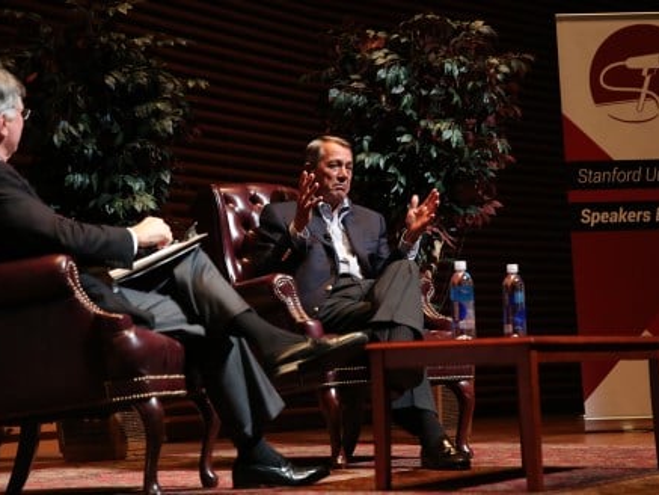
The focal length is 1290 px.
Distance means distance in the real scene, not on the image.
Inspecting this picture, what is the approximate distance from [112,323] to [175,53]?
4.32m

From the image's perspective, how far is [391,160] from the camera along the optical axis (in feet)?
20.3

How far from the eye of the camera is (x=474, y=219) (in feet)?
21.0

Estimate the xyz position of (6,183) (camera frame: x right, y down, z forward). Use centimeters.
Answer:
(-85, -17, 337)

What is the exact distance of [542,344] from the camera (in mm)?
3392

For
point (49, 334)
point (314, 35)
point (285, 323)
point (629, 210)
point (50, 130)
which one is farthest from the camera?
point (314, 35)

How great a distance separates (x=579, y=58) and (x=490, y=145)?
2.27 feet

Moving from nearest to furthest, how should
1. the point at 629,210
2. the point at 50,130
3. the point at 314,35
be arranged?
the point at 50,130 → the point at 629,210 → the point at 314,35

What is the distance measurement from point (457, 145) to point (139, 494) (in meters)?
2.95

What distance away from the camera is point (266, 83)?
7.98m

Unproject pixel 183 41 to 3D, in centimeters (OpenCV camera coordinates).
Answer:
(-65, -92, 577)

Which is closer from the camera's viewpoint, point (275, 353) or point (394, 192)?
point (275, 353)

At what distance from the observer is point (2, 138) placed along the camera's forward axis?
349 centimetres

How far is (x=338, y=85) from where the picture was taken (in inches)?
245

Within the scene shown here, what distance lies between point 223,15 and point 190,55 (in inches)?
16.6

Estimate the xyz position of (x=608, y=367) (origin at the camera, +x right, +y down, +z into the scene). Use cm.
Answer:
(139, 60, 647)

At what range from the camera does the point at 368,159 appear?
6.09 meters

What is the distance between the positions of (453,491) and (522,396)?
33cm

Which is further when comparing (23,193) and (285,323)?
(285,323)

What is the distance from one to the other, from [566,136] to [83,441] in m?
2.80

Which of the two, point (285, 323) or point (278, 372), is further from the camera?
point (285, 323)

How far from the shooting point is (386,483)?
3.54 m

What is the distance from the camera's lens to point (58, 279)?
10.7 feet
